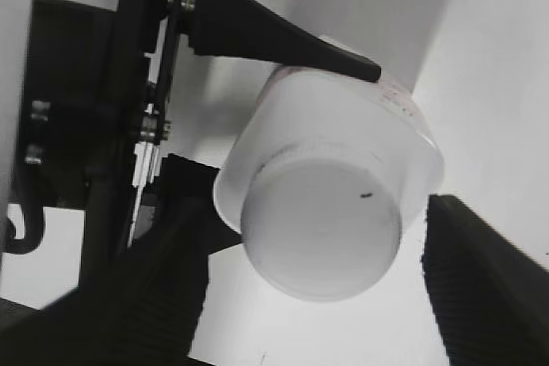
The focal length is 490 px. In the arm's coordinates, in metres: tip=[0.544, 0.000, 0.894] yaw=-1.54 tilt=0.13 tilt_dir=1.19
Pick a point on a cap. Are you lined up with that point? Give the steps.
Cap: pixel (321, 229)
Where the gripper would land: (317, 233)
Offset right in the picture ≈ 0.002 m
Offset up in the picture ≈ 0.007 m
Picture right, in the arm's axes = (cos(yaw), sin(yaw)) = (cos(-1.54), sin(-1.54)) = (0.031, -1.000)
Picture up, in the arm's axes = (-sin(yaw), cos(yaw)) = (1.000, 0.031)
Move = offset right × picture right + offset up × picture up = 0.002 × (0.031, -1.000) + 0.007 × (1.000, 0.031) = (0.007, -0.002) m
New position = tip + move = (0.544, 0.000) + (0.007, -0.002) = (0.551, -0.002) m
Distance to move = √(0.007² + (-0.002)²) = 0.007 m
Lined up (within 0.02 m)? 0.007 < 0.02, so yes
